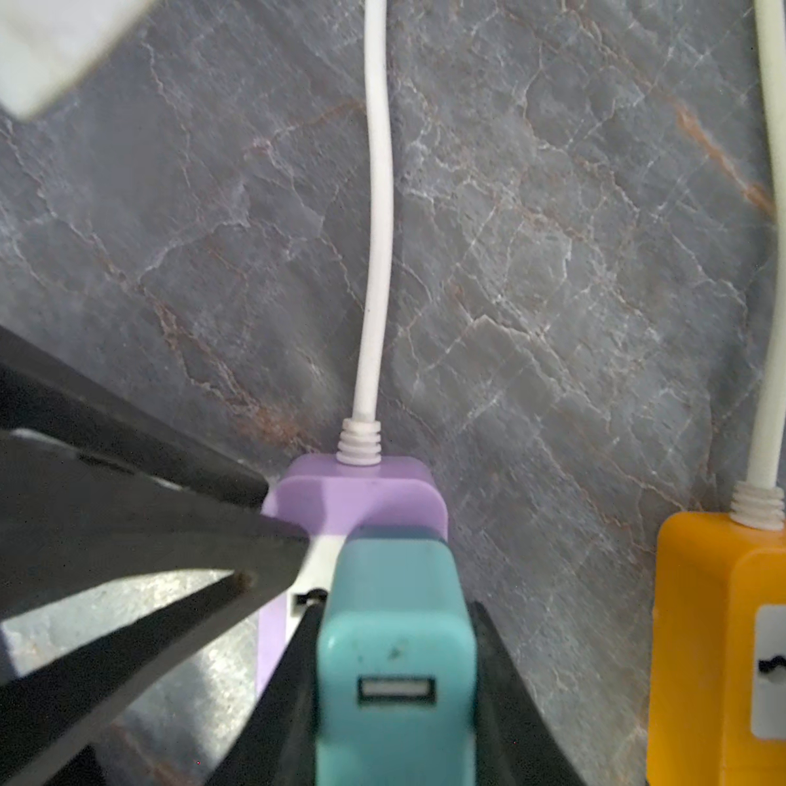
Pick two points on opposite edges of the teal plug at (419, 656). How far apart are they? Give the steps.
Physical span ≈ 2.6 cm
Edges: (316, 656), (477, 656)
Apparent span = 477 - 316 = 161 px
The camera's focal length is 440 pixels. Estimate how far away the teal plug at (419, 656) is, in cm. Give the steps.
Distance from the camera = focal length * physical span / apparent span = 440 * 2.6 / 161 = 7.1 cm
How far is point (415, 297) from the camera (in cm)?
14.7
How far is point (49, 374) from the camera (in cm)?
8.7
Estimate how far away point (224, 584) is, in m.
0.102
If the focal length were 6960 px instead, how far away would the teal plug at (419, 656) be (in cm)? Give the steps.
Distance from the camera = focal length * physical span / apparent span = 6960 * 2.6 / 161 = 112.4 cm
